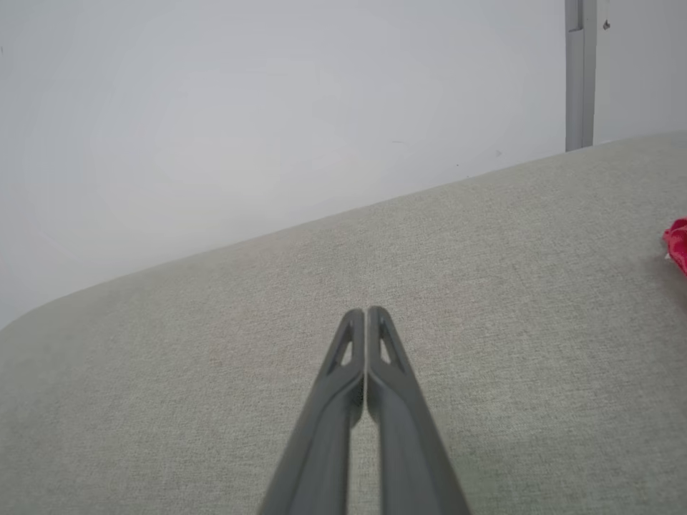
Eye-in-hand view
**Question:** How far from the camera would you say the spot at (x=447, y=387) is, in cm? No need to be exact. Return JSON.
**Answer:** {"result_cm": 20}

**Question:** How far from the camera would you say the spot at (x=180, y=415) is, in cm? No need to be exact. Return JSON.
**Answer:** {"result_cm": 26}

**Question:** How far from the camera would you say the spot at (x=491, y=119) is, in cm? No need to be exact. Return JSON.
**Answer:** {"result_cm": 54}

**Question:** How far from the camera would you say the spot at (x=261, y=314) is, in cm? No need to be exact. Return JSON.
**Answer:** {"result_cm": 32}

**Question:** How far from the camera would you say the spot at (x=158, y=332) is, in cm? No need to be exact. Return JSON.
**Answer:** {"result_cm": 36}

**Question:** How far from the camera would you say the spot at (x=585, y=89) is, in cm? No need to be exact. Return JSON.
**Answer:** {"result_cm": 52}

